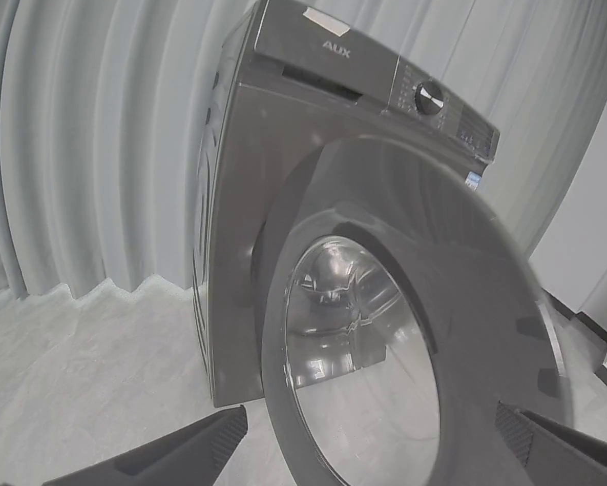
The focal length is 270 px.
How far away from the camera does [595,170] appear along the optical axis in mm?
1417

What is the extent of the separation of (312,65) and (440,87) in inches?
10.05

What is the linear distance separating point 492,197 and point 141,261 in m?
1.83

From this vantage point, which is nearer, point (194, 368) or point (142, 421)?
point (142, 421)

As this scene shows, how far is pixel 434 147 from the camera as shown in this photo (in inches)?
18.45

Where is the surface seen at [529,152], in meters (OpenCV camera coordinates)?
(1.396, -0.639, 1.285)

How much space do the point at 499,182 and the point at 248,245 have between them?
1.60 meters

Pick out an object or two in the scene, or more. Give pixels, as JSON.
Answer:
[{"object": "door", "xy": [478, 345]}]

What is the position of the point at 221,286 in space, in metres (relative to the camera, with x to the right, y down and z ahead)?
(-0.141, 0.072, 0.451)

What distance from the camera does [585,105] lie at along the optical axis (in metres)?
1.20

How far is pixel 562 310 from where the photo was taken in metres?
1.70

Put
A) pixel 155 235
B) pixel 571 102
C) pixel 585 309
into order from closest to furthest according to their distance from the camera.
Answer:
1. pixel 155 235
2. pixel 571 102
3. pixel 585 309

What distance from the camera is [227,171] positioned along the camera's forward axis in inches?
14.38

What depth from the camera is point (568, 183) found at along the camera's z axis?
162.7 cm

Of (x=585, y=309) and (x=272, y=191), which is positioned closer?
(x=272, y=191)

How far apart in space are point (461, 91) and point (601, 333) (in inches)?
102.94

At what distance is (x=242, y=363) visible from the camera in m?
0.56

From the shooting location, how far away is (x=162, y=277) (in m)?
1.00
